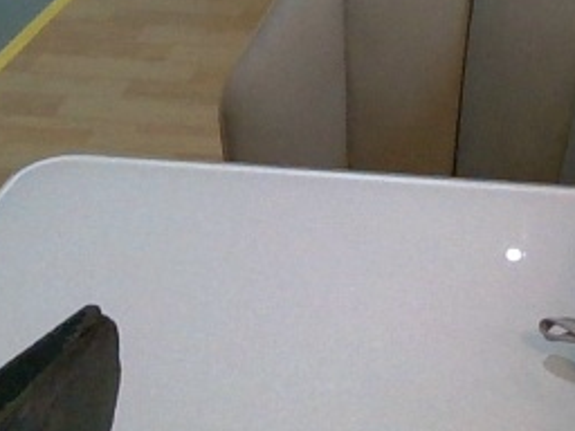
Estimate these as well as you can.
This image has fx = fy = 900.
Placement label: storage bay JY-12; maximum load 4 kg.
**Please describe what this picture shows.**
The picture shows a white tabletop with a rounded corner, a dark pointed object at the lower left, a small metallic loop at the right edge, and brown upholstered-looking panels and a wood-patterned floor behind it.

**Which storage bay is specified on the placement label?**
Storage bay JY-12.

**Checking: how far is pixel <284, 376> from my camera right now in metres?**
0.592

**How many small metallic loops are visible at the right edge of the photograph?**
One small metallic loop is visible.

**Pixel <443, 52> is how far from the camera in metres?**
0.884

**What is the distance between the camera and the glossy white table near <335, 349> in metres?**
0.608

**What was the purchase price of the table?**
The price of the table cannot be determined from the photograph.

